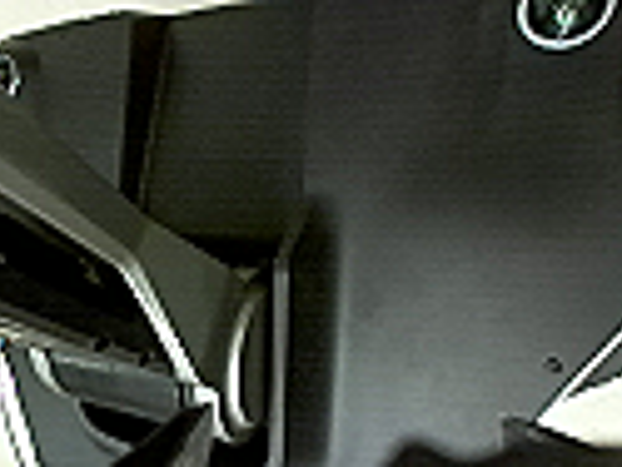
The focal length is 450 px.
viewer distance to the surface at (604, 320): 29.3 centimetres
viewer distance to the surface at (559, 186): 30.2 centimetres
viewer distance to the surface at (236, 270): 31.0 centimetres
